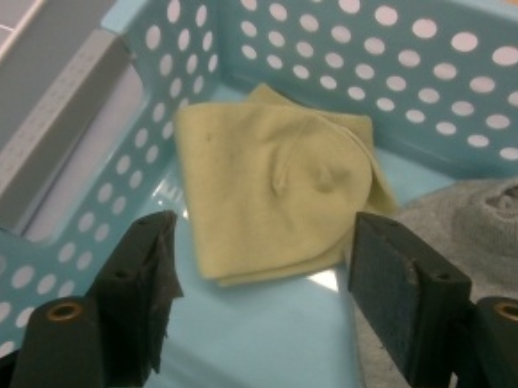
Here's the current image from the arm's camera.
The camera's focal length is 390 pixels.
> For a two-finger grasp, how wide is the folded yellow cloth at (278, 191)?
about 8.6 centimetres
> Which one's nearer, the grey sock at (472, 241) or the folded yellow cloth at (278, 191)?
the grey sock
